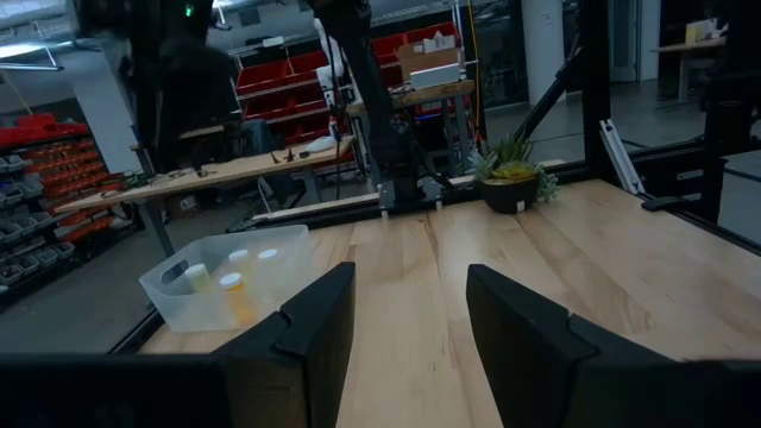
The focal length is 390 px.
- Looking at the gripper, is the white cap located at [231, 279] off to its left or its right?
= left
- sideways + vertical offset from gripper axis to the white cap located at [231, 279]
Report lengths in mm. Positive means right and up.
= [-195, -173]
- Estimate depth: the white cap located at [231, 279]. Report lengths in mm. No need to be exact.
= 463
